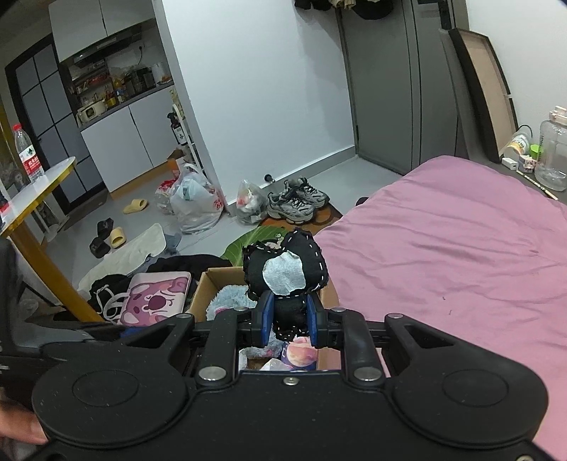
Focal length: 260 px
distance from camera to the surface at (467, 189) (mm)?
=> 456 millimeters
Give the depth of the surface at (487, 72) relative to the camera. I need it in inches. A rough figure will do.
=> 23 inches
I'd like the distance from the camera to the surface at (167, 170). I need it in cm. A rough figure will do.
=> 214 centimeters
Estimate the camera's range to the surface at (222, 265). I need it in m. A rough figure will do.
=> 1.10 meters
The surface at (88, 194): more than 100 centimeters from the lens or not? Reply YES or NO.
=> YES
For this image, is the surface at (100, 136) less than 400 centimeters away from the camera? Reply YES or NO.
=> YES
